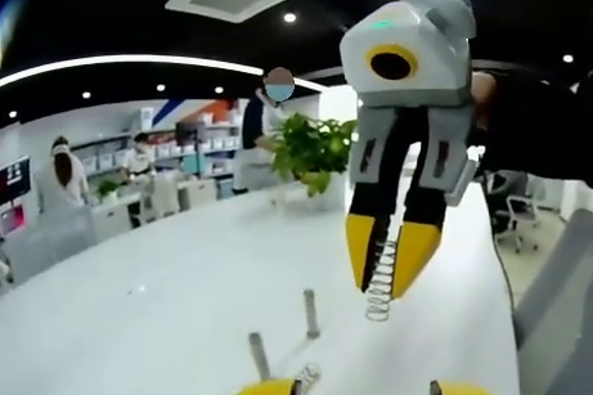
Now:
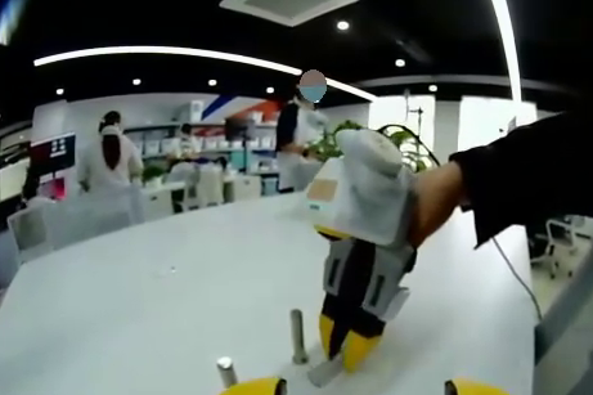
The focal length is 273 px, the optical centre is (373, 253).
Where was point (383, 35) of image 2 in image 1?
[331, 24]
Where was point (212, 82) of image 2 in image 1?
[161, 88]
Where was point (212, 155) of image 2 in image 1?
[166, 162]
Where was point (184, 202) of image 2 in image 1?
[141, 215]
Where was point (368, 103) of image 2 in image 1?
[318, 94]
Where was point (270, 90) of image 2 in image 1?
[219, 90]
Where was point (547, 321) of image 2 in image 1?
[523, 306]
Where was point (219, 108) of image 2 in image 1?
[169, 113]
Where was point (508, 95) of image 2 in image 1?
hidden
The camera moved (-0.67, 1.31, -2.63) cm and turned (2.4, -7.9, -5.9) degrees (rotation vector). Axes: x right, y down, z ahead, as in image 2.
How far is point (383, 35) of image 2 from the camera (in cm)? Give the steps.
In image 1: (331, 24)
Lens distortion: too large to triangulate
Depth by eye ≈ 294.2 cm
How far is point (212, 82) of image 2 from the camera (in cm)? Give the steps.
In image 1: (161, 88)
Lens distortion: too large to triangulate
Depth by eye ≈ 354.3 cm
